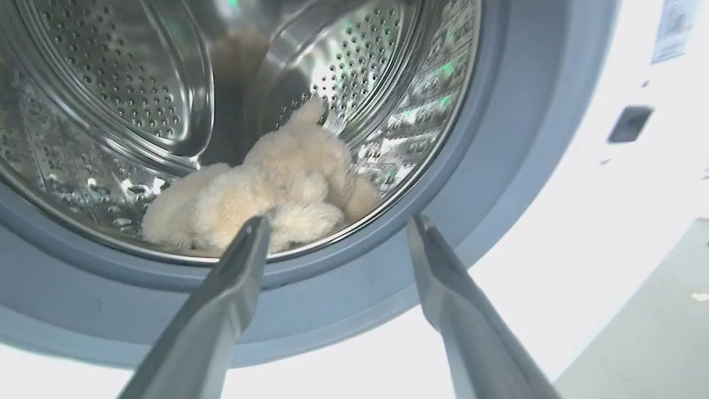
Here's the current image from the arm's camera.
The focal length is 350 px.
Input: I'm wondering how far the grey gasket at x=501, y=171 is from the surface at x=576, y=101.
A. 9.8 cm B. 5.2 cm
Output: B. 5.2 cm
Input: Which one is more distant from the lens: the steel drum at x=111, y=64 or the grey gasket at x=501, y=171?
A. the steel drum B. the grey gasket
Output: A. the steel drum
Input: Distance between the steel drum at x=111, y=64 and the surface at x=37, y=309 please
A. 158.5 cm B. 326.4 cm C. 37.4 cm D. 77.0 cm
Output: C. 37.4 cm
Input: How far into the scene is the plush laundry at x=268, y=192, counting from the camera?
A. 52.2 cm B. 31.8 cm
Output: B. 31.8 cm
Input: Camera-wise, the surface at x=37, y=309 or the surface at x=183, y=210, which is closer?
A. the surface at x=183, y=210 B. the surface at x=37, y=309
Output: B. the surface at x=37, y=309
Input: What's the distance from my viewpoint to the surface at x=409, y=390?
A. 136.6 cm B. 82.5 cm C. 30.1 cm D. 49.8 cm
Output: C. 30.1 cm
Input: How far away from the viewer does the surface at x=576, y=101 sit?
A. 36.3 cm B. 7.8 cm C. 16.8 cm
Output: C. 16.8 cm
